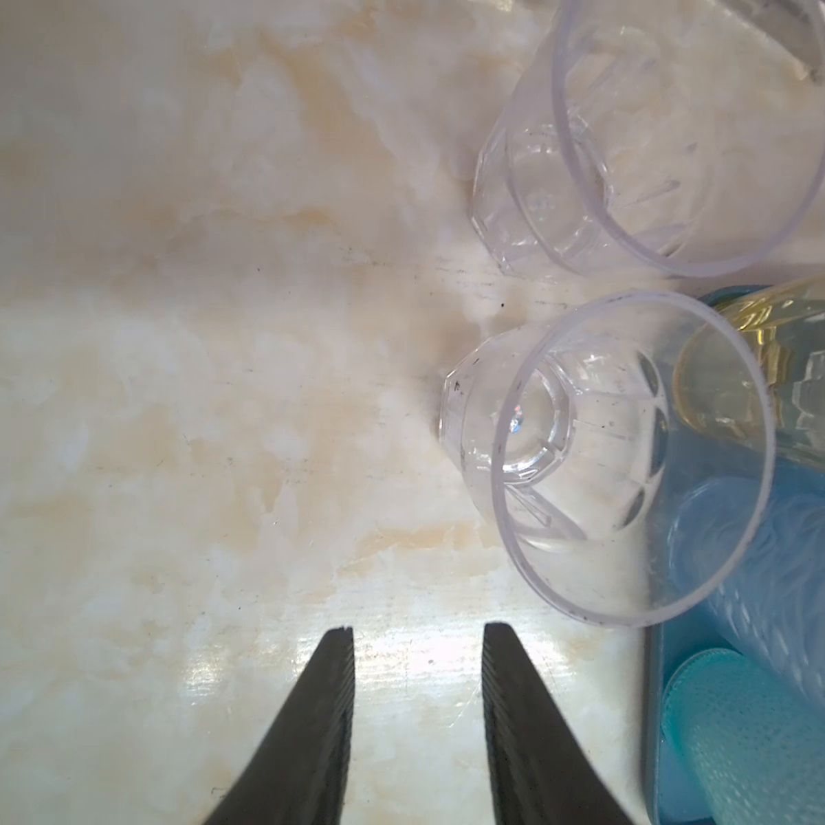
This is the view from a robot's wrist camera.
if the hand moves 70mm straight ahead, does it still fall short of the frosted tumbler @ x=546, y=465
yep
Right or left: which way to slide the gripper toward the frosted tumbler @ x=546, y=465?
Easy: right.
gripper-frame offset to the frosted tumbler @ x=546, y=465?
You'd move 62mm to the right, 34mm down and 112mm forward.
